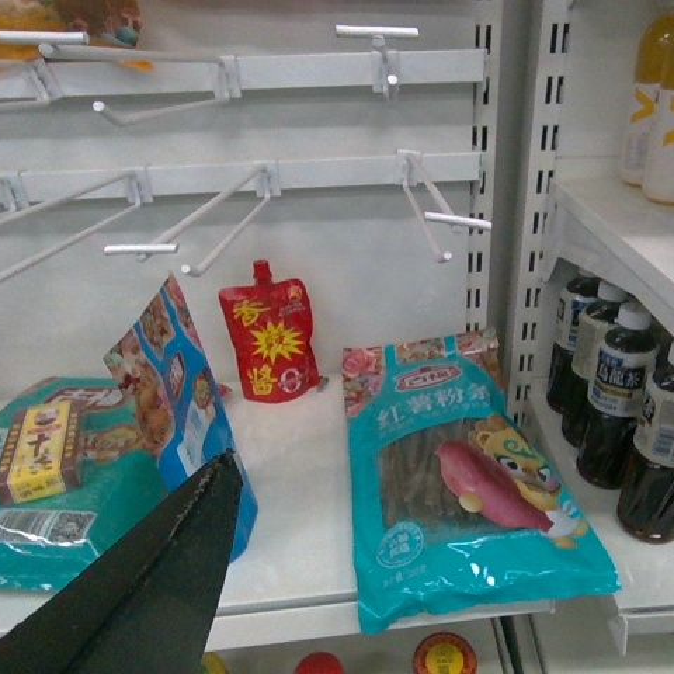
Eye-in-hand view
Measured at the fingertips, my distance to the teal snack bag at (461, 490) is 40.7 cm.
